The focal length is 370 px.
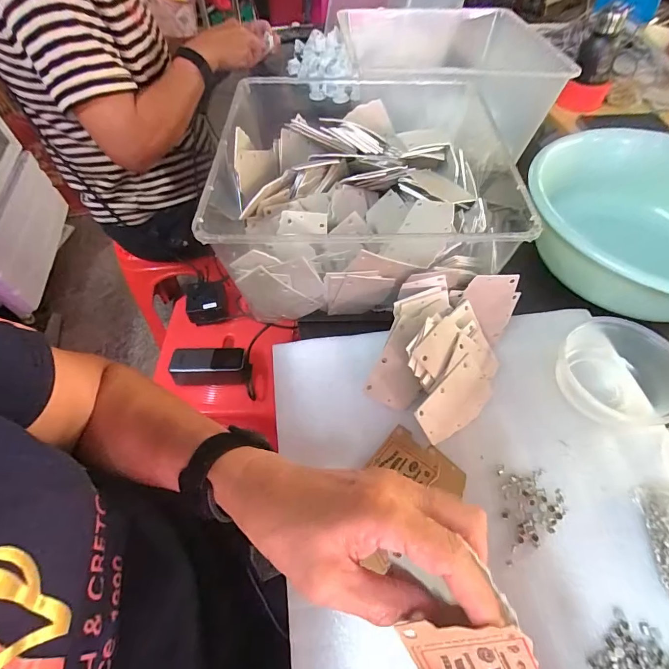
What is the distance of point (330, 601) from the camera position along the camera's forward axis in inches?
6.90

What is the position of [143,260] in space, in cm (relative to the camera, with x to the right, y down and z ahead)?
(-48.4, -18.6, 97.5)

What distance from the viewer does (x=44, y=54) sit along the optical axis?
548mm

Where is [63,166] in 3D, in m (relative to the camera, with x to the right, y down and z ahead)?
(-0.542, -0.336, 0.782)

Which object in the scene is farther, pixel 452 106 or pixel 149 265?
pixel 149 265

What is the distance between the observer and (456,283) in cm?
37.7

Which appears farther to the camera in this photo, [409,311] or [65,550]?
[409,311]

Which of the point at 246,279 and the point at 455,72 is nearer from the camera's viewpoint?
the point at 246,279

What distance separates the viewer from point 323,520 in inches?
7.13

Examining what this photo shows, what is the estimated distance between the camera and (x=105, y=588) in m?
0.215

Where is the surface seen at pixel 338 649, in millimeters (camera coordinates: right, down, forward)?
(3, 228, 260)

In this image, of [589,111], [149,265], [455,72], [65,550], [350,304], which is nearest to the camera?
[65,550]

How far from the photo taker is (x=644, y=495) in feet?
1.007

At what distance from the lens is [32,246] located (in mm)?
1713

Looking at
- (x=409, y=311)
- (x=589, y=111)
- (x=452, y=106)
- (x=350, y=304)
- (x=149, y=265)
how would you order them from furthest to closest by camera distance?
(x=149, y=265) > (x=589, y=111) > (x=452, y=106) > (x=350, y=304) > (x=409, y=311)

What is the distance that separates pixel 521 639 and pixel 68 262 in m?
2.094

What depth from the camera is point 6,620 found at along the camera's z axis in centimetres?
16.0

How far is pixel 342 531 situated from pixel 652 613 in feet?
0.906

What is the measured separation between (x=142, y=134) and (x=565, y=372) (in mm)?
704

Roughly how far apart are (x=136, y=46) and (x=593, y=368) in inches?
32.84

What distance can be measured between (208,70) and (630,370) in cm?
81.1

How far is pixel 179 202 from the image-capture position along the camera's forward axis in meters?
0.810

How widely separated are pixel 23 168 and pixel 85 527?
71.97 inches
